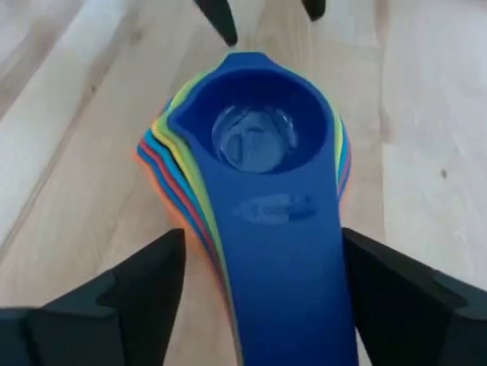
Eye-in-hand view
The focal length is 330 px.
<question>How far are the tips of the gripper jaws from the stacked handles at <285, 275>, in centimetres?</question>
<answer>2.4 cm.</answer>
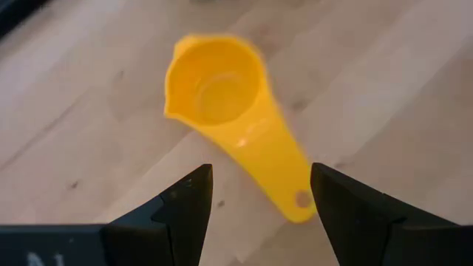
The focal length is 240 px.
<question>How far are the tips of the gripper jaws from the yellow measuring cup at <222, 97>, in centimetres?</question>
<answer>8.4 cm.</answer>
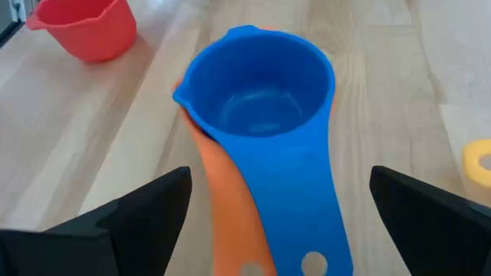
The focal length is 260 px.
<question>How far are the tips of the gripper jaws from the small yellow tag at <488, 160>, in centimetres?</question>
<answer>11.6 cm.</answer>
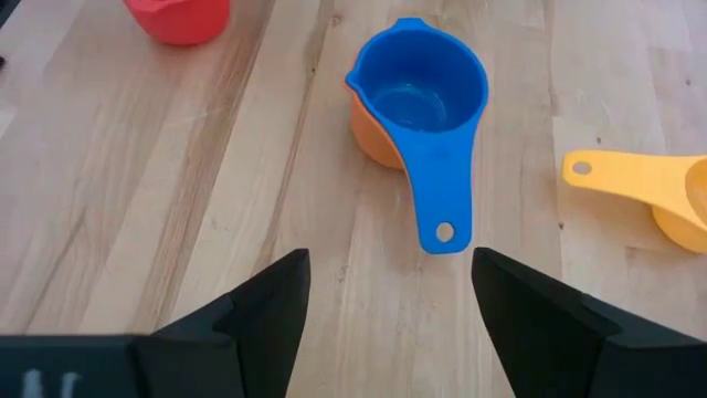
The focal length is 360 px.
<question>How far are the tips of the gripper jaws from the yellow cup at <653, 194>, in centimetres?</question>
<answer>20.9 cm.</answer>
